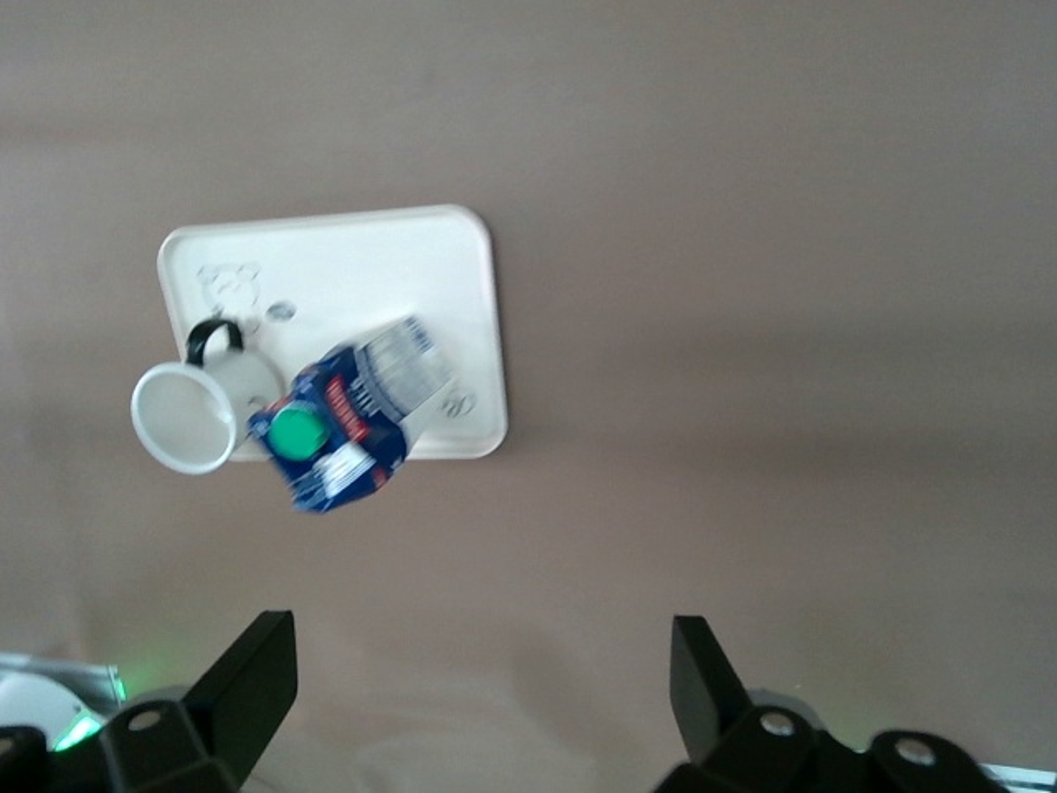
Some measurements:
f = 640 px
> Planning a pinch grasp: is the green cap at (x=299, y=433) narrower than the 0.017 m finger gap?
no
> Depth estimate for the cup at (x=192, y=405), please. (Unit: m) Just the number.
0.571
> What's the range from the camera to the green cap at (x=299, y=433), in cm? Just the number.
40.0
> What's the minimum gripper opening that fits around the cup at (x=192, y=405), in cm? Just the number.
12.0
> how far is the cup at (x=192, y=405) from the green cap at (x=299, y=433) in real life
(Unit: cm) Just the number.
23.4
